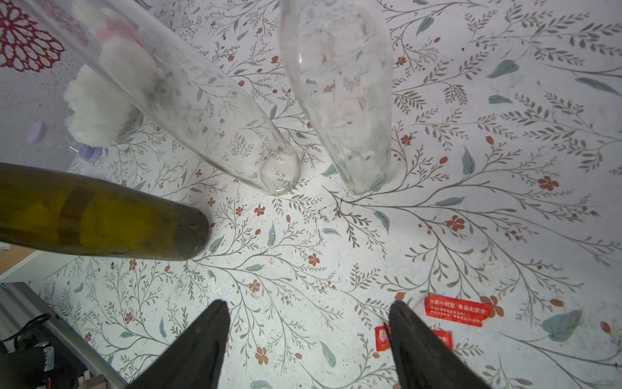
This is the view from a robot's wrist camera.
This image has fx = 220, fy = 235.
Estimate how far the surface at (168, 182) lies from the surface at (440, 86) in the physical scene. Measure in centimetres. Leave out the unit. 46.0
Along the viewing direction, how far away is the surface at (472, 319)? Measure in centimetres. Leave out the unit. 21.0
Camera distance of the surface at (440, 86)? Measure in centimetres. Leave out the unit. 28.0
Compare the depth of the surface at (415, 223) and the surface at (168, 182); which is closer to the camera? surface at (415, 223)
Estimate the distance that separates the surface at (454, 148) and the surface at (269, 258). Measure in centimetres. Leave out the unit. 26.4
